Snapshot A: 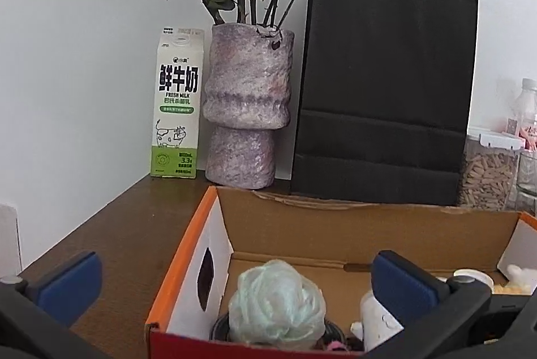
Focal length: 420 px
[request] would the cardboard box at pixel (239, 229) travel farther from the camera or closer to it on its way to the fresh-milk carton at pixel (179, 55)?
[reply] farther
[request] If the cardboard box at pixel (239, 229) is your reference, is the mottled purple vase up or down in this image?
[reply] up
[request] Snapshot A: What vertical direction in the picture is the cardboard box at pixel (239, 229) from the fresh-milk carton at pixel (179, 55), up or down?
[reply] down
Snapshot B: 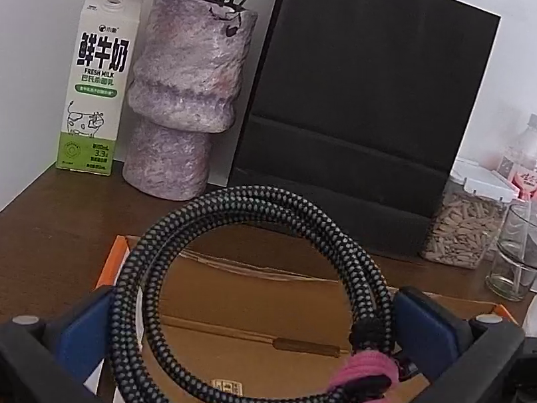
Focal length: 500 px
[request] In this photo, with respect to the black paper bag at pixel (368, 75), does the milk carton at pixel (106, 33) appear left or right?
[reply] left
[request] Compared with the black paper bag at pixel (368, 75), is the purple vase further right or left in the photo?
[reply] left
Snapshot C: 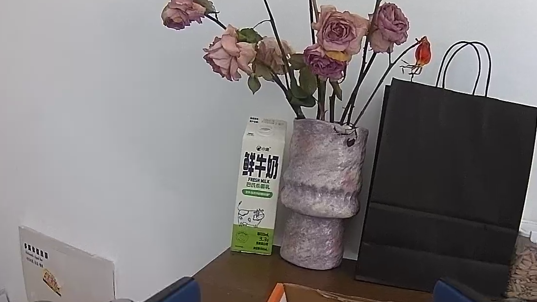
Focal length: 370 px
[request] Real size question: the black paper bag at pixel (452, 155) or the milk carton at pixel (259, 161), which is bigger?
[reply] black paper bag
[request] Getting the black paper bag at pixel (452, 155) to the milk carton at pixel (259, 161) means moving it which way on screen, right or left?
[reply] left
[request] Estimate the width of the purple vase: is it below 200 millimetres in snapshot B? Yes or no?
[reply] Yes.
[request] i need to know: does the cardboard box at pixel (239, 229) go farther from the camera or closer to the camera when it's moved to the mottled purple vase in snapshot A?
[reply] farther
